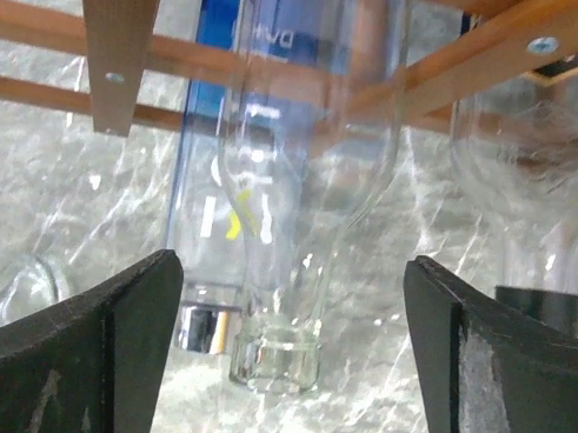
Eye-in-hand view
### Quick one: depth of the surface at column 34, row 168? Answer in m. Format: JSON
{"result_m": 0.459}

### Work out how much farther the surface at column 53, row 186 lies from the camera than the surface at column 285, row 79 does. Answer in m. Format: JSON
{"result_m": 0.282}

### Would you say the surface at column 234, row 64 is behind the surface at column 260, row 427, depth-wise, from the camera's view? Format: JSON
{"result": false}

### The surface at column 260, row 427 is how far from the surface at column 285, row 79? Answer in m. Format: JSON
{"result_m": 0.237}

### Of the surface at column 168, row 404 and the surface at column 346, row 121, which lies nearer to the camera? Format: JSON
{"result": "surface at column 346, row 121"}

### How far is the surface at column 168, row 404 to the surface at column 53, row 186? Answer in m. Format: JSON
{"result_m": 0.214}

